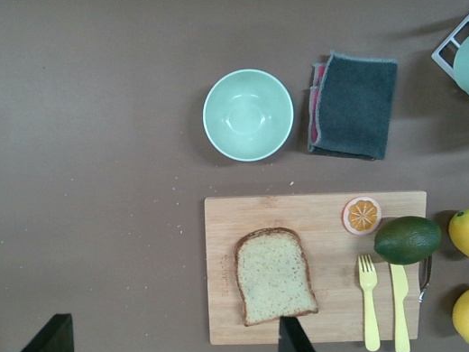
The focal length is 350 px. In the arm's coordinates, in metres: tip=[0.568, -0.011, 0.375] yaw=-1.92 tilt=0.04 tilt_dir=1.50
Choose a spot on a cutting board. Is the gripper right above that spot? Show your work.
Cutting board: at (333, 249)
Going straight down, the gripper lands at: (203, 206)
Error right in the image ≈ 0.195 m
Error up in the image ≈ -0.067 m
Image right, in the arm's axes = (cos(yaw), sin(yaw)) = (cos(-1.92), sin(-1.92)) = (-0.342, -0.940)
Image up, in the arm's axes = (-sin(yaw), cos(yaw)) = (0.940, -0.342)
Move = error right × image right + error up × image up = 0.195 × (-0.342, -0.940) + (-0.067) × (0.940, -0.342) = (-0.130, -0.160) m
Target = tip + move = (0.568, -0.011) + (-0.130, -0.160) = (0.438, -0.171) m
Length of the move = √((-0.130)² + (-0.160)²) = 0.206 m
Lined up (within 0.02 m)? 0.206 ≥ 0.02, so no
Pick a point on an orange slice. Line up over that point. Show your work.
Orange slice: at (361, 213)
Going straight down, the gripper lands at: (203, 206)
Error right in the image ≈ 0.232 m
Error up in the image ≈ -0.012 m
Image right, in the arm's axes = (cos(yaw), sin(yaw)) = (cos(-1.92), sin(-1.92)) = (-0.342, -0.940)
Image up, in the arm's axes = (-sin(yaw), cos(yaw)) = (0.940, -0.342)
Move = error right × image right + error up × image up = 0.232 × (-0.342, -0.940) + (-0.012) × (0.940, -0.342) = (-0.091, -0.214) m
Target = tip + move = (0.568, -0.011) + (-0.091, -0.214) = (0.477, -0.225) m
Length of the move = √((-0.091)² + (-0.214)²) = 0.233 m
Lined up already (within 0.02 m)? 0.233 ≥ 0.02, so no
